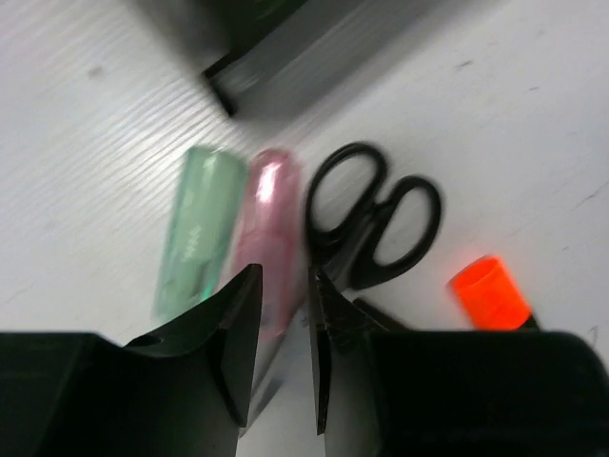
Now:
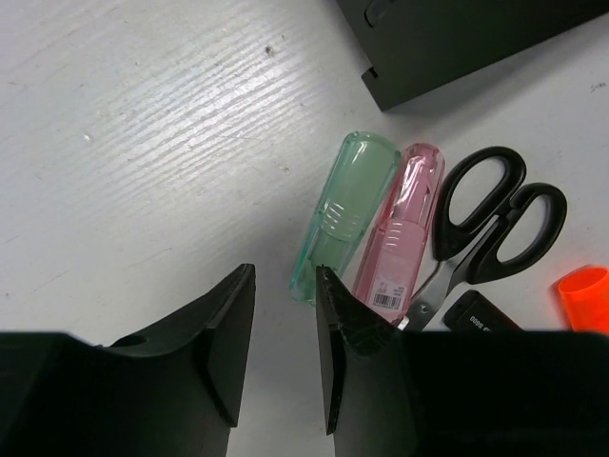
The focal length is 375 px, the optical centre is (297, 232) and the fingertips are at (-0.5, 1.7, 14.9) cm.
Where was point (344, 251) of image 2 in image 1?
[206, 271]
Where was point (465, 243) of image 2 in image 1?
[336, 249]
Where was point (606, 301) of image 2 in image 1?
[502, 293]
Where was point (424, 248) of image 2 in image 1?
[292, 260]
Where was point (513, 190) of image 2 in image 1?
[382, 187]
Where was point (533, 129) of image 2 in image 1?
[398, 117]
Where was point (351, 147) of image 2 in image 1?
[193, 162]
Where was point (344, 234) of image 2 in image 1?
[203, 254]
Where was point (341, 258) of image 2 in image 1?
[204, 279]
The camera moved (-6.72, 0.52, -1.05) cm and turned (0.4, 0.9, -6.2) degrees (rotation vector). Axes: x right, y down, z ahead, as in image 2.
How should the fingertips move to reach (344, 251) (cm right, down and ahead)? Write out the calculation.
Same point in image 1: (206, 271)
Lens distortion: small
Corrected for the turn = (206, 271) rotated by (-0.4, -0.9, 6.2) degrees = (196, 263)
Parallax in x = 196 − 344 = -148 px
Pixels from centre = 196 − 297 = -101 px
Depth = (focal length × move right − pixels from centre × move ahead) / parallax = (375 × (-6.72) − (-101) × (-1.05)) / (-148) = (-2520 − 106.05) / (-148) = -2626.05 / (-148) = 17.7 cm
Right of the camera = (x − centre x) × depth / focal length = (344 − 297) × 17.7 / 375 = 2.2 cm
Down from the camera = (y − centre y) × depth / focal length = (251 − 232) × 17.7 / 375 = 0.9 cm
Offset = (right, down, depth) − fingertips = (2.2, 0.9, 17.7) − (-0.5, 1.7, 14.9) = (2.7, -0.8, 2.8) cm
Between the fingers? no
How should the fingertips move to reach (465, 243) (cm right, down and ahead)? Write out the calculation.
Same point in image 1: (336, 249)
Lens distortion: small
Corrected for the turn = (336, 249) rotated by (-0.4, -0.9, 6.2) degrees = (328, 255)
Parallax in x = 328 − 465 = -137 px
Pixels from centre = 328 − 297 = 31 px
Depth = (focal length × move right − pixels from centre × move ahead) / parallax = (375 × (-6.72) − 31 × (-1.05)) / (-137) = (-2520 − (-32.55)) / (-137) = -2487.45 / (-137) = 18.2 cm
Right of the camera = (x − centre x) × depth / focal length = (465 − 297) × 18.2 / 375 = 8.2 cm
Down from the camera = (y − centre y) × depth / focal length = (243 − 232) × 18.2 / 375 = 0.5 cm
Offset = (right, down, depth) − fingertips = (8.2, 0.5, 18.2) − (-0.5, 1.7, 14.9) = (8.7, -1.2, 3.3) cm
Between the fingers? no
